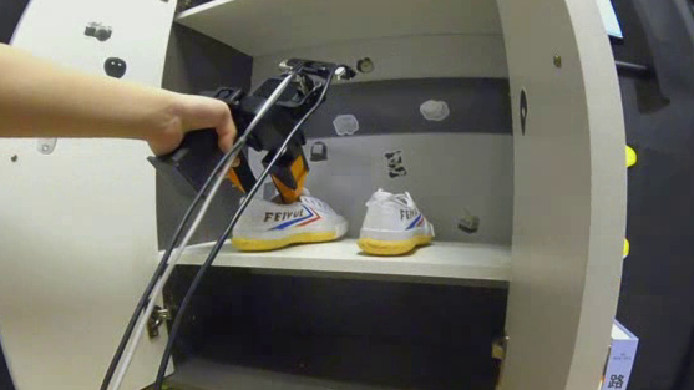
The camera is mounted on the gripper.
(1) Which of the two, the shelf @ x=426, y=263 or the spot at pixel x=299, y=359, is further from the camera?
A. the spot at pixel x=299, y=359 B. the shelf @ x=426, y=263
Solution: A
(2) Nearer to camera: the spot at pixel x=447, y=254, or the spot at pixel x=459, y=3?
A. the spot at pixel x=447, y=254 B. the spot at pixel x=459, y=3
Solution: A
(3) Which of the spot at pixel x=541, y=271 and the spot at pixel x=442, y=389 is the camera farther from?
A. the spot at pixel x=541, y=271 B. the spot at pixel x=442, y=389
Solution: B
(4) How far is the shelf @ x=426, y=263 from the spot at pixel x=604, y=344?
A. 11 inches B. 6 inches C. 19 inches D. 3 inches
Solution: A
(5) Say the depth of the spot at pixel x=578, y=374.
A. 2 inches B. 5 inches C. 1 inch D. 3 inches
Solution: B
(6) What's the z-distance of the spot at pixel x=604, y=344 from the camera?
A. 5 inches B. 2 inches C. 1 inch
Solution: A
